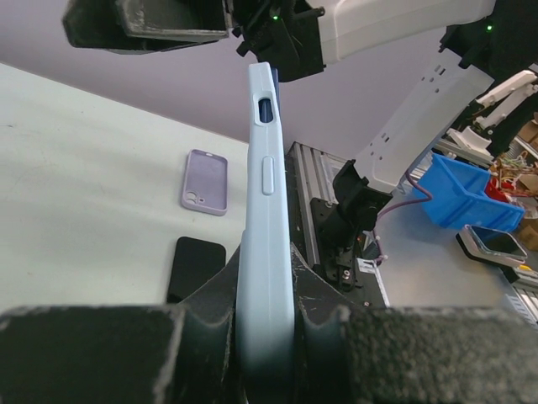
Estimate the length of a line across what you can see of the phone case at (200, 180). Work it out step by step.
True size: about 7.6 cm
Endpoints: (184, 178), (227, 185)
Size in the image = sqrt((227 - 184)^2 + (185 - 178)^2) = 44 px
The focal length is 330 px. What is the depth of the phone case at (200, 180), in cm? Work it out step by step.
Distance from the camera = focal length * true size / size in the image = 330 * 7.6 / 44 = 57.0 cm
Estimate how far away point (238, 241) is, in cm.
50.4
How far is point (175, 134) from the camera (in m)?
0.648
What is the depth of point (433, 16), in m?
0.332
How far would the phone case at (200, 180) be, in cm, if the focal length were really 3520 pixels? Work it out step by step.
Distance from the camera = focal length * true size / size in the image = 3520 * 7.6 / 44 = 608.0 cm
